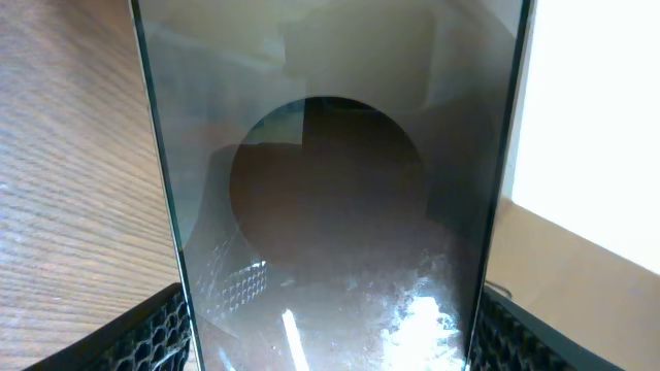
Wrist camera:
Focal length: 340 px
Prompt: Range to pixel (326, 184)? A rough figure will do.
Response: The distance from the camera to pixel (326, 184) is 8 cm.

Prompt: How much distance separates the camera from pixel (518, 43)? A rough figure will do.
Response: Seen from the camera, pixel (518, 43) lies at a depth of 7 cm.

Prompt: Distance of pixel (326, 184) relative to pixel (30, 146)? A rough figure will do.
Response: The Euclidean distance from pixel (30, 146) to pixel (326, 184) measures 12 cm.

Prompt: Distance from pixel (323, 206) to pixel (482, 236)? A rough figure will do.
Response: distance from pixel (482, 236) to pixel (323, 206) is roughly 4 cm

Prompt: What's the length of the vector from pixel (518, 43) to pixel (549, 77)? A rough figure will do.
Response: A string stretched from pixel (518, 43) to pixel (549, 77) would measure 52 cm.

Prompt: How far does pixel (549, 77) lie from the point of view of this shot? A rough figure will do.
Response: Along the camera's viewing axis, pixel (549, 77) is 49 cm out.

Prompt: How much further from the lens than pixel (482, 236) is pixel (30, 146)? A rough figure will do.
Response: Along the optical axis, pixel (30, 146) is offset behind pixel (482, 236) by 4 cm.

